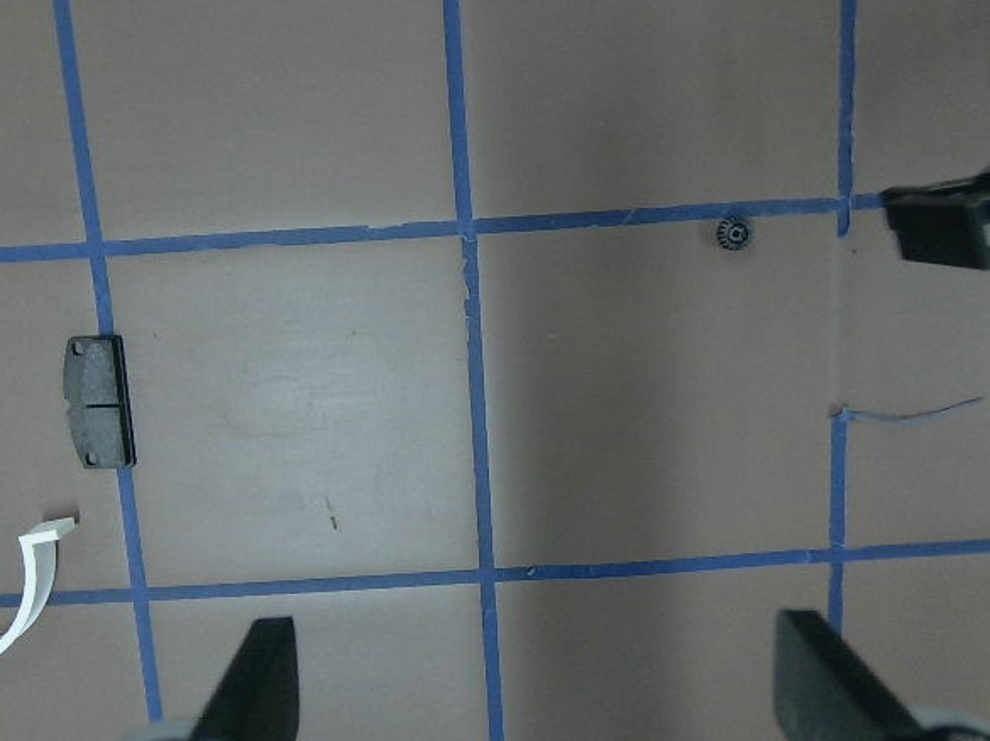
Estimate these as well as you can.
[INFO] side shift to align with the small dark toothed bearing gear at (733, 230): 15.2 centimeters right
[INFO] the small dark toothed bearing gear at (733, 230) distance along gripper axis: 35.2 centimeters
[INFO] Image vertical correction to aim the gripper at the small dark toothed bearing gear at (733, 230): up
